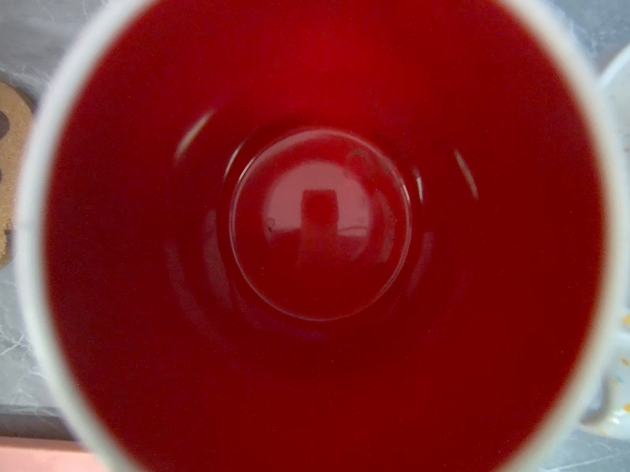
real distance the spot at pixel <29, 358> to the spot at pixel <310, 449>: 203 mm
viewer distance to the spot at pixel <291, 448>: 62 mm
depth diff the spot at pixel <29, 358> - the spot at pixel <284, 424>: 102 mm
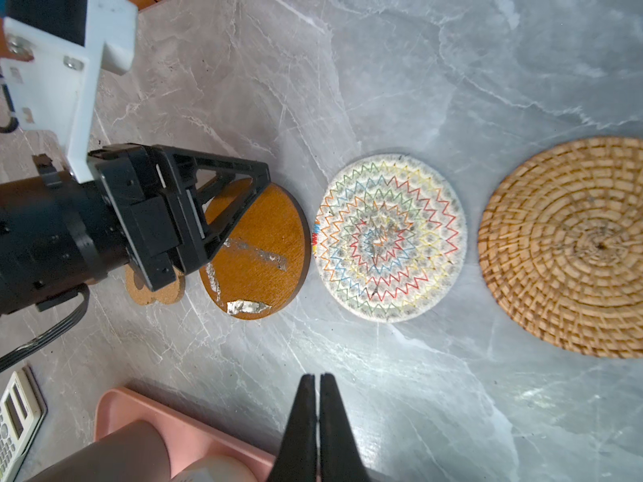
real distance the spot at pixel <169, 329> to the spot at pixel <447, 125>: 296 mm
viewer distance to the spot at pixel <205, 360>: 253 mm
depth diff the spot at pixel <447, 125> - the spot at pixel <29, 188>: 46 mm
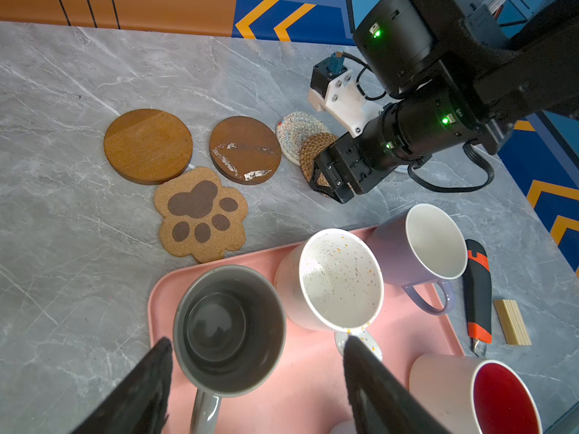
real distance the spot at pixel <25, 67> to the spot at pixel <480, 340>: 730 mm
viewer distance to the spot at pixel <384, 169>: 295 mm
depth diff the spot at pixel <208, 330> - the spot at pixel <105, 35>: -91 mm
